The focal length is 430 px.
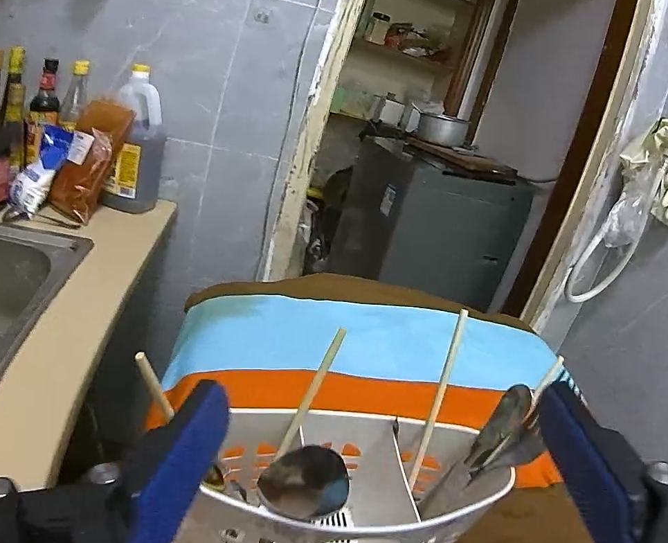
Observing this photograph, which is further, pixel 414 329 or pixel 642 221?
pixel 642 221

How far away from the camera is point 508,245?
1.414 metres

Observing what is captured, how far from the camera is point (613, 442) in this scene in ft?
0.247

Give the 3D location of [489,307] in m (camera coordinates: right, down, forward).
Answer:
(0.582, 0.139, 1.529)

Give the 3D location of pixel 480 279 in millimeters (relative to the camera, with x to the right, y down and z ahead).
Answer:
(519, 29, 1451)

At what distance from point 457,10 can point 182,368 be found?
2.203m

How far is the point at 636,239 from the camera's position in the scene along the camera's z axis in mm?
825

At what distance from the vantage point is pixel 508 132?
161.0 cm

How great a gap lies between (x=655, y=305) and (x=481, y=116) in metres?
1.342

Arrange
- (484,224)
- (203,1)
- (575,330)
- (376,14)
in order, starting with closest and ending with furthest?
(203,1)
(575,330)
(484,224)
(376,14)

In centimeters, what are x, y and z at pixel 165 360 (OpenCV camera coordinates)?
(-40.6, 20.9, 94.7)

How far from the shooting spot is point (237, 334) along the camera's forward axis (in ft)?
1.520

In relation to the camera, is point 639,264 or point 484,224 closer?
point 639,264

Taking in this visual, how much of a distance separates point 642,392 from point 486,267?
2.424 ft

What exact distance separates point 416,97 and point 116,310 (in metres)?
2.006

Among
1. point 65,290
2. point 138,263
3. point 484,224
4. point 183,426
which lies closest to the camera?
point 183,426

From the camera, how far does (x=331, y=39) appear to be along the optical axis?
2.317 ft

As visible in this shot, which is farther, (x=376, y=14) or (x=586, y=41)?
(x=376, y=14)

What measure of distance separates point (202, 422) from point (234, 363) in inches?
13.18

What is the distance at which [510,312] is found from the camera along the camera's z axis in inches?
46.41

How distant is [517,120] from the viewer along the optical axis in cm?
154.4

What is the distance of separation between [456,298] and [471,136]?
885 millimetres

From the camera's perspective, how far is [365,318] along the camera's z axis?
55.7 centimetres
